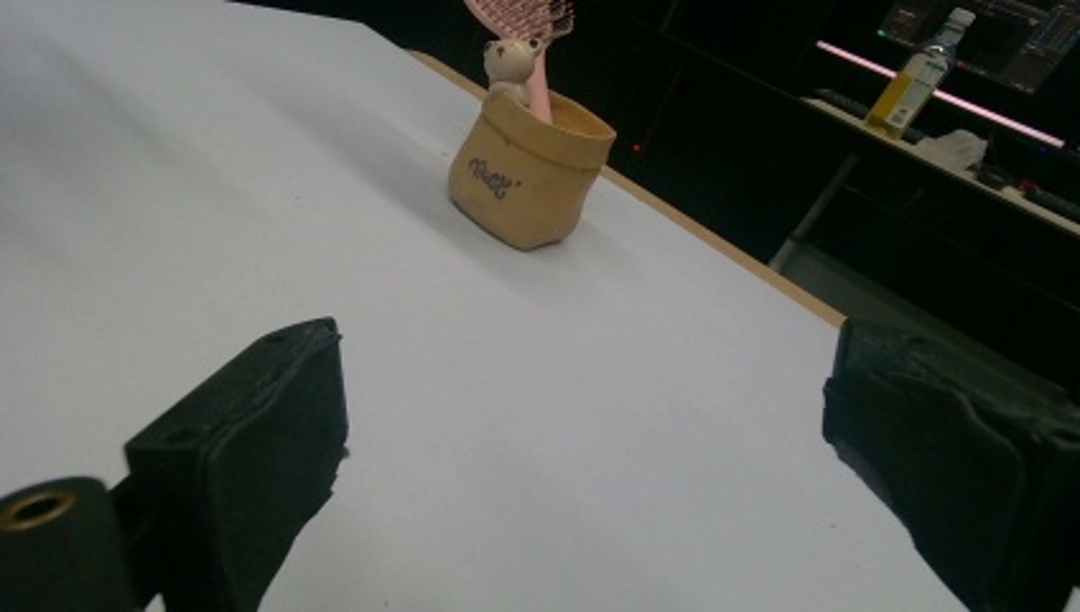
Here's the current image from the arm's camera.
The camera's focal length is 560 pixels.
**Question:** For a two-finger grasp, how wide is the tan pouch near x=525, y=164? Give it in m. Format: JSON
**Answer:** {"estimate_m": 0.076}

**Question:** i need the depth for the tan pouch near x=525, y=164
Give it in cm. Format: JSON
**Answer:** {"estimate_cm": 30.5}

